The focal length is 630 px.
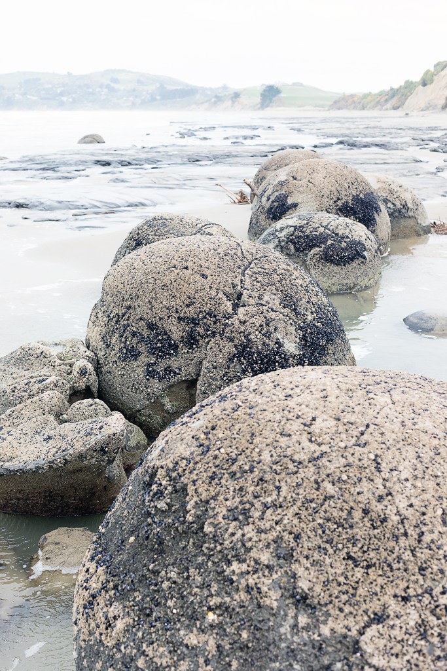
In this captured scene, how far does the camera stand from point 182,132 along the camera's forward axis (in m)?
44.3

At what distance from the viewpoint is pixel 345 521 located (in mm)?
1570

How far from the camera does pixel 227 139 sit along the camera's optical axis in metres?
34.0

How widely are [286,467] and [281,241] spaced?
5372 millimetres

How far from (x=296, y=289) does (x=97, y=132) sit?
43.4 meters

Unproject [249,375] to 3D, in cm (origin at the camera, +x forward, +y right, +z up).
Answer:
(328, 14, -21)

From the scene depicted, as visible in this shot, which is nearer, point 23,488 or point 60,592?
point 60,592

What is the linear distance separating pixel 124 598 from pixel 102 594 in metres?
0.10

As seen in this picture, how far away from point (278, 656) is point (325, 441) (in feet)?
1.78

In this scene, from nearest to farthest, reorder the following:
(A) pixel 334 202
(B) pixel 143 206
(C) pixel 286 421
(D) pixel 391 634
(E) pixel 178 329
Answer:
(D) pixel 391 634, (C) pixel 286 421, (E) pixel 178 329, (A) pixel 334 202, (B) pixel 143 206

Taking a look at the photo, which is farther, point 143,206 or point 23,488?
point 143,206

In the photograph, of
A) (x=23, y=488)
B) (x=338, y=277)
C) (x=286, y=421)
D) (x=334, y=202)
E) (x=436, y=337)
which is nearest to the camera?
(x=286, y=421)

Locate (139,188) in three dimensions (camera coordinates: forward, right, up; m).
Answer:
(14.69, -1.96, 3.43)

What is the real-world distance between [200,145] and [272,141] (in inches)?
150

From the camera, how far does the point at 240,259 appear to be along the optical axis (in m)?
3.70

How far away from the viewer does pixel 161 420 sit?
3500 millimetres

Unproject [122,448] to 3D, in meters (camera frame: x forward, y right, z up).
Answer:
(3.25, -0.52, -0.58)

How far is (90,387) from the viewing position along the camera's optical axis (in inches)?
139

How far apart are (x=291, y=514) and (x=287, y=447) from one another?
0.19 metres

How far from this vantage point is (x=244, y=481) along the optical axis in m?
1.70

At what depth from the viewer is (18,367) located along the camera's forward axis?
12.2 ft

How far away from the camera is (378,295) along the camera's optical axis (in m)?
6.41

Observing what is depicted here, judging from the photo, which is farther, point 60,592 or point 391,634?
point 60,592
